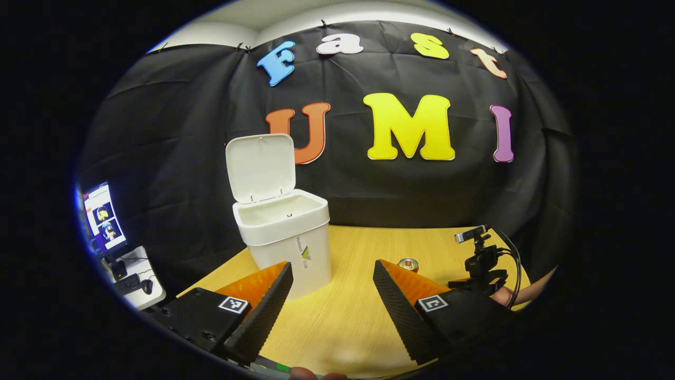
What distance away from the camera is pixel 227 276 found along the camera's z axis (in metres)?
0.434

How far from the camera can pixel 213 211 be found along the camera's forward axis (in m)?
0.723

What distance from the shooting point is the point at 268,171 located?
44.6 cm

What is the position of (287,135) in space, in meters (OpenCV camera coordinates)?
(-0.143, -0.192, 0.445)

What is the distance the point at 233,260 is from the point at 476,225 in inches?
43.70

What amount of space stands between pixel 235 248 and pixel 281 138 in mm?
814

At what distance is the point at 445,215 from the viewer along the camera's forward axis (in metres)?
0.635

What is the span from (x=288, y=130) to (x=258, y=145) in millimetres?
369

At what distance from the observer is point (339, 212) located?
77.5cm

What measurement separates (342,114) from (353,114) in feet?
0.149

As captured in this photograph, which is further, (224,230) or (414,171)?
(224,230)

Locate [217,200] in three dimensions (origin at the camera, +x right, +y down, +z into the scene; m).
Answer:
(-0.636, 0.037, 0.740)

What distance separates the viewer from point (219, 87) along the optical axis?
0.593 m

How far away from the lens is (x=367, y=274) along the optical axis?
484mm

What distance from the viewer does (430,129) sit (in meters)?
0.534

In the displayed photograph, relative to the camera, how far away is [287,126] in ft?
2.324

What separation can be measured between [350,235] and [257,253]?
49.3cm

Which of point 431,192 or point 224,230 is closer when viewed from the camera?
point 431,192

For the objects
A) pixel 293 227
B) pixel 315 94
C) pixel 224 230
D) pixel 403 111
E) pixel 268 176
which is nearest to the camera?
pixel 293 227

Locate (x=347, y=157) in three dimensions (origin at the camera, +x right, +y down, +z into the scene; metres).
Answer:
(0.046, -0.176, 0.676)

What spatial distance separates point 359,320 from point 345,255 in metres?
0.304

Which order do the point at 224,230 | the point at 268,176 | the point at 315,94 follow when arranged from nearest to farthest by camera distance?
1. the point at 268,176
2. the point at 315,94
3. the point at 224,230
